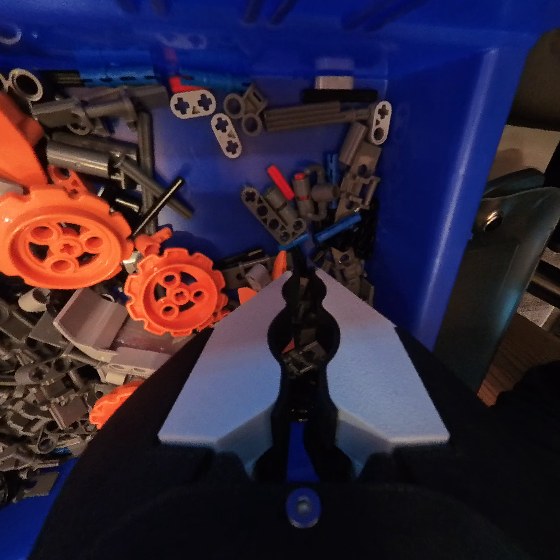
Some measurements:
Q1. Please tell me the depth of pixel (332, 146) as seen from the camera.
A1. approx. 13.4 centimetres

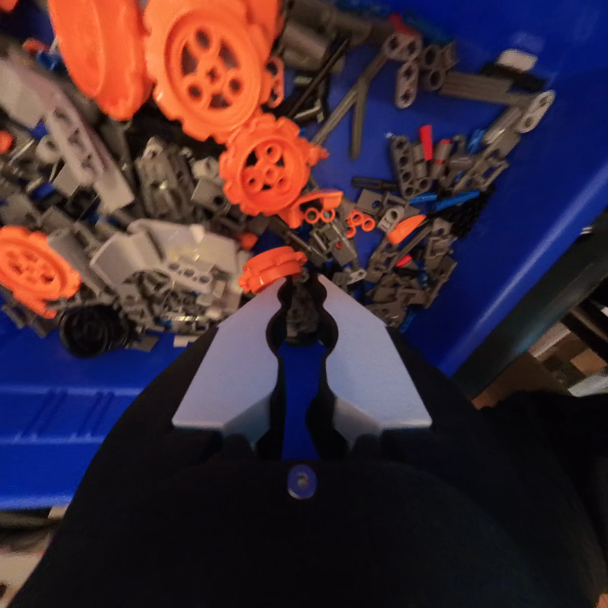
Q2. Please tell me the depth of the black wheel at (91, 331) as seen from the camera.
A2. approx. 14.9 centimetres

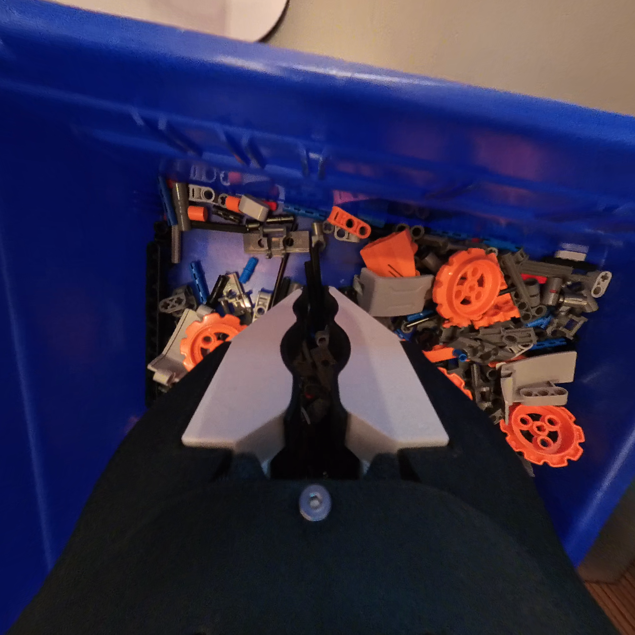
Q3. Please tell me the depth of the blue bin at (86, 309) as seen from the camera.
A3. approx. 11.5 centimetres

